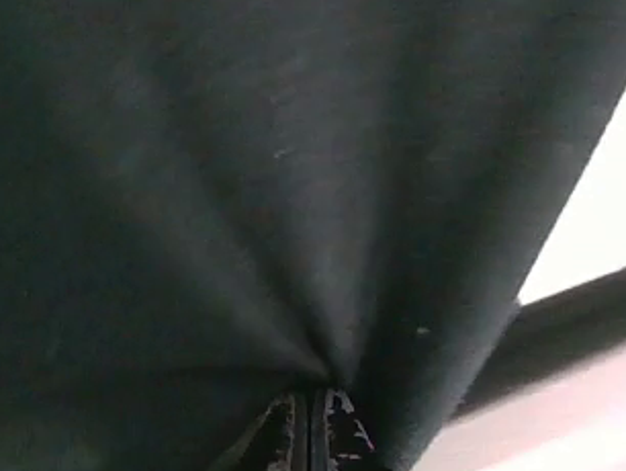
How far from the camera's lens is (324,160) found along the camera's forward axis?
131 millimetres

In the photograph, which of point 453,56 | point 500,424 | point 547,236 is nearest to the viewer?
point 453,56

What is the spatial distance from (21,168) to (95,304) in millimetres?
26

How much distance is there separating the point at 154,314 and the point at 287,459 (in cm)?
4.0

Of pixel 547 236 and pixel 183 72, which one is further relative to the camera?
pixel 547 236

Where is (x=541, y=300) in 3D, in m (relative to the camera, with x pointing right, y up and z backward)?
(0.053, -0.015, -0.186)

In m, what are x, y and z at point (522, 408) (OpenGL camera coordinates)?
(0.054, -0.044, -0.202)

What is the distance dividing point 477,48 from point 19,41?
70mm

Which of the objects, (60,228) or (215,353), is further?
(215,353)

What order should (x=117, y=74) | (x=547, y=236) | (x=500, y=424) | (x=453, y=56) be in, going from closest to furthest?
(x=117, y=74) → (x=453, y=56) → (x=547, y=236) → (x=500, y=424)

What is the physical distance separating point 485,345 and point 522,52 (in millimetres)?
70

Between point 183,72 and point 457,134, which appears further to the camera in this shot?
point 457,134

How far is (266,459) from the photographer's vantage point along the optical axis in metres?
0.104

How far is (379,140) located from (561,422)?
0.122 meters

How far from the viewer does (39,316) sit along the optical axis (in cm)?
12.4

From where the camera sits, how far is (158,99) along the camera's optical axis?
11.4 centimetres

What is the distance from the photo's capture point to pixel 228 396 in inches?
5.92

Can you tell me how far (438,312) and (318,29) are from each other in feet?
0.227

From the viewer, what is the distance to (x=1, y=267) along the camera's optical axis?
117 mm

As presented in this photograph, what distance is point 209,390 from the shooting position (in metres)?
0.147

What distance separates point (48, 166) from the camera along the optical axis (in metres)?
0.113

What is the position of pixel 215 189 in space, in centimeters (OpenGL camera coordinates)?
(-1.5, 0.7, -12.6)

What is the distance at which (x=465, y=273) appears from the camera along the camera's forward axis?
0.161 meters
